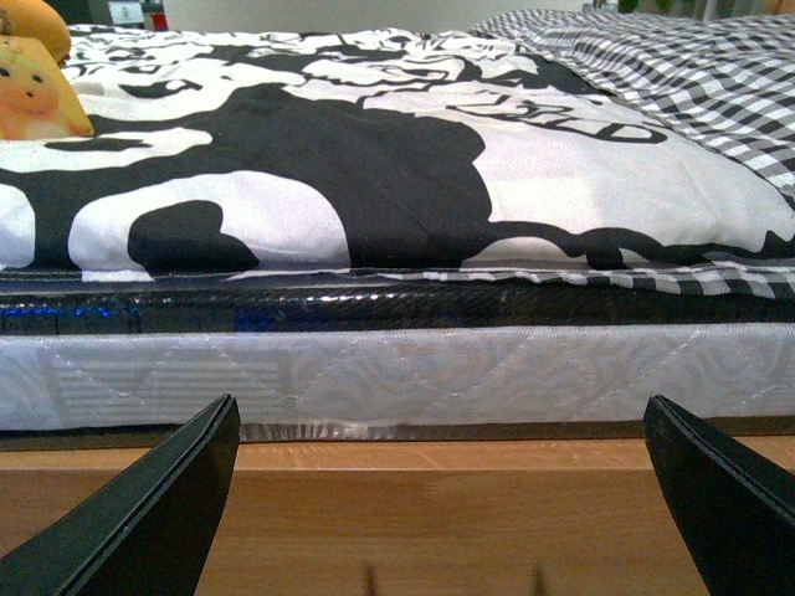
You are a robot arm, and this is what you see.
On which side, left or right, of the fingers is the mattress located at (385, 232)?
left
What's the remaining forward stroke to the mattress located at (385, 232) in m?
approximately 0.13 m
